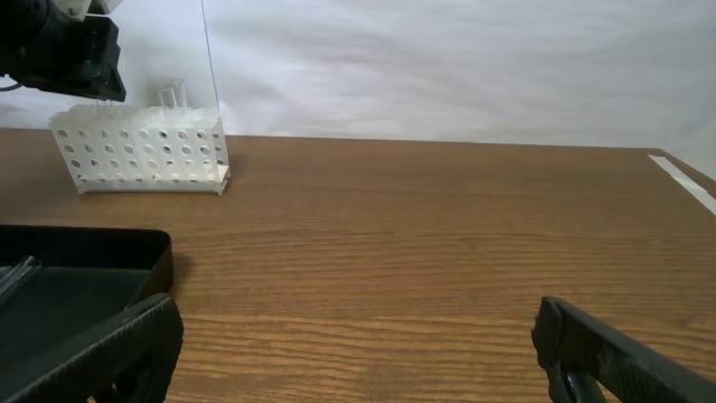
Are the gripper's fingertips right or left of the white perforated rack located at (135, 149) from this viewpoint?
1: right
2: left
1
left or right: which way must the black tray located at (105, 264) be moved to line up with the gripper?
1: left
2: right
2
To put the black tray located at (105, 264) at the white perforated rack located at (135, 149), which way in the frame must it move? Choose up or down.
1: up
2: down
1
